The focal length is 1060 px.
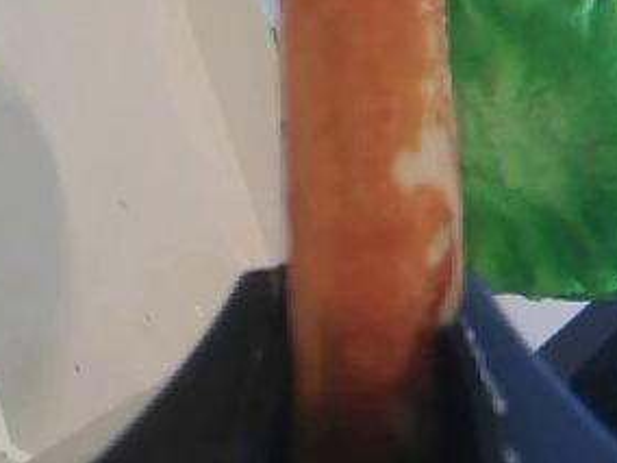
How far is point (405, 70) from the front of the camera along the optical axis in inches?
3.77

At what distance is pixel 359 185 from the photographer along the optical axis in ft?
0.309

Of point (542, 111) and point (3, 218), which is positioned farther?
point (542, 111)

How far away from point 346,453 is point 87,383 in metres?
0.207

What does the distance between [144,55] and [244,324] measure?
0.227m

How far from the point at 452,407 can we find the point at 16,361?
200 mm

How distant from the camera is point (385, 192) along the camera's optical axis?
0.094 metres

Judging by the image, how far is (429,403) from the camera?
9.6 centimetres

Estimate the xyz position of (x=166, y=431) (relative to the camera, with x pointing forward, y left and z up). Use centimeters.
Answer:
(8.7, 1.1, -1.5)

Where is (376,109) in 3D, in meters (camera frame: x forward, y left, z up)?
(0.095, -0.006, 0.011)

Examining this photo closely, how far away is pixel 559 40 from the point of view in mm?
321

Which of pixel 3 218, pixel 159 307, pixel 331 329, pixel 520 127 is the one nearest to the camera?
pixel 331 329

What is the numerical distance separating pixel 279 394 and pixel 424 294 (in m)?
0.016

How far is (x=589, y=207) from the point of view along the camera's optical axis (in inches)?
13.21

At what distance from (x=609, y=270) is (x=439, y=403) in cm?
25.3

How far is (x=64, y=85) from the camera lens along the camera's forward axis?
0.297m

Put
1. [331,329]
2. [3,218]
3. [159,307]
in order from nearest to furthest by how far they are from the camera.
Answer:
[331,329] < [3,218] < [159,307]

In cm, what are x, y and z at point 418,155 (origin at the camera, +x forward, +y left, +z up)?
(9.5, -1.0, 0.7)

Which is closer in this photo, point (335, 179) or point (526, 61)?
point (335, 179)

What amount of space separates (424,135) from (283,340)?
23mm

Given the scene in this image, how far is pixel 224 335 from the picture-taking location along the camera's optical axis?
0.334 ft

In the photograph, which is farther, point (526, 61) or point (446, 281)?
point (526, 61)

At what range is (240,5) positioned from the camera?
32.5 centimetres
